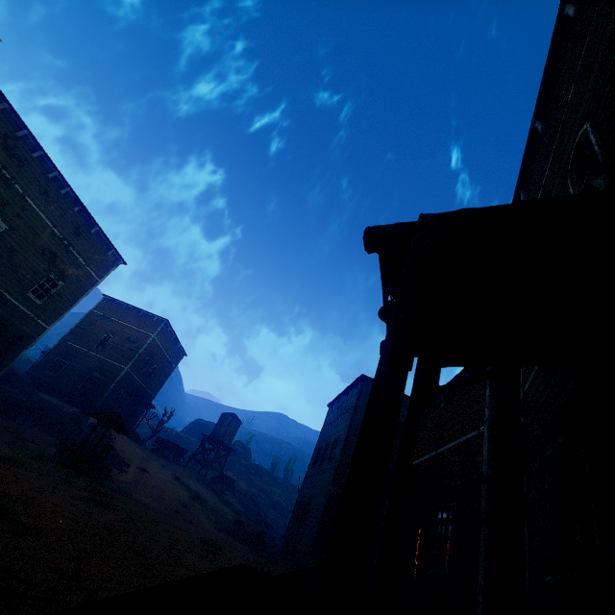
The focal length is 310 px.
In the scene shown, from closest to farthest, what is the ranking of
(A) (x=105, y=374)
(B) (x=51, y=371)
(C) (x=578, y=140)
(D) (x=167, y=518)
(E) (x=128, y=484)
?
(C) (x=578, y=140) < (D) (x=167, y=518) < (E) (x=128, y=484) < (A) (x=105, y=374) < (B) (x=51, y=371)

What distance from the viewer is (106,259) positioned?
66.9ft

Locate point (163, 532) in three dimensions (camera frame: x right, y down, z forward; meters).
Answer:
(-3.70, 5.80, 7.92)

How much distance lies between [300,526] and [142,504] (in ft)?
36.9

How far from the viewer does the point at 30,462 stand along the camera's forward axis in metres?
7.55

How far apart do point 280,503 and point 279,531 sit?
24.4 feet

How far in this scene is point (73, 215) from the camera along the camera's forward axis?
1789 cm

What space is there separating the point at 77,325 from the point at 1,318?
1819 cm

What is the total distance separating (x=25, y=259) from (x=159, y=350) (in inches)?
752

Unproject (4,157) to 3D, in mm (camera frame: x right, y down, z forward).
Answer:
(-14273, -7080, 14477)

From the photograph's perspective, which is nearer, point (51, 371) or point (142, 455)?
point (142, 455)

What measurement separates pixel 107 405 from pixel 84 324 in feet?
30.6

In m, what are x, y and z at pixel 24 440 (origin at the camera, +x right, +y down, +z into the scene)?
(-12.35, 5.81, 13.41)

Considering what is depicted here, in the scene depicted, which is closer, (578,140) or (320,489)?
(578,140)

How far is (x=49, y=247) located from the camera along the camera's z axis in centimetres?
1711

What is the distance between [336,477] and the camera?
17.4 meters

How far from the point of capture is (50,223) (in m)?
16.9

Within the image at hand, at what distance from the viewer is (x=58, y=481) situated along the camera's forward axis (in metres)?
7.66

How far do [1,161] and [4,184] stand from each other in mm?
1020

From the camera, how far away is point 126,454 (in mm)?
20031

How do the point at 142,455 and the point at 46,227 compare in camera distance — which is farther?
the point at 142,455

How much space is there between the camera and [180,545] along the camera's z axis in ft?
24.6

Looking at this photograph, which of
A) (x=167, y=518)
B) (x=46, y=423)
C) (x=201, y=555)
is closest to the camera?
(x=201, y=555)
